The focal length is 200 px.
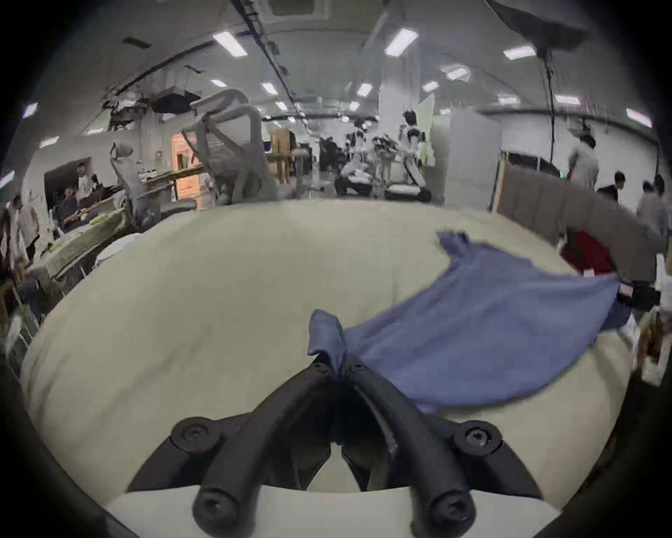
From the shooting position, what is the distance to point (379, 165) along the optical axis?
340.8cm

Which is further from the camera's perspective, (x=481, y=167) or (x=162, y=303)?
(x=481, y=167)

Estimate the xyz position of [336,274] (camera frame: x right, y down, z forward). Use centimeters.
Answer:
(-0.1, 0.8, 36.1)

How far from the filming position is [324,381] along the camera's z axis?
0.274 ft

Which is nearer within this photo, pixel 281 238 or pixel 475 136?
pixel 281 238

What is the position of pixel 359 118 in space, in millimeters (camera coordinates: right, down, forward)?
(422, -2760, 2949)

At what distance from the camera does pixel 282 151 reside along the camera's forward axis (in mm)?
1551

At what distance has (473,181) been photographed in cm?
249.7

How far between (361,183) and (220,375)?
3.632m

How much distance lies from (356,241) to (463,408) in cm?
41.9

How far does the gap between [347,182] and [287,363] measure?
3557 millimetres

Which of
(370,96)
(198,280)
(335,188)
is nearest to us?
(198,280)

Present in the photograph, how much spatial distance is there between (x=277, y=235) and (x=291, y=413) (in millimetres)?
505

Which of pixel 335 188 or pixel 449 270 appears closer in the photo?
pixel 449 270

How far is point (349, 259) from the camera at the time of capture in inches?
16.13

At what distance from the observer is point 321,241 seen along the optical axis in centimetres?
49.5

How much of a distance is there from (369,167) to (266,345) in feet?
12.809

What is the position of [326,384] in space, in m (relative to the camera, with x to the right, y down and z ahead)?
(-0.005, 0.054, 0.084)

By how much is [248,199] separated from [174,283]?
2.474ft

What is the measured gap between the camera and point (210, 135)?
63.6 cm

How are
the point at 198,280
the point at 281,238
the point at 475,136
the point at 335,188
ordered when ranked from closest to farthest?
the point at 198,280
the point at 281,238
the point at 475,136
the point at 335,188

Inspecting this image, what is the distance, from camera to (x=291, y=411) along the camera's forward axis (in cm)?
6.3

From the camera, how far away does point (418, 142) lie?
228.1 cm
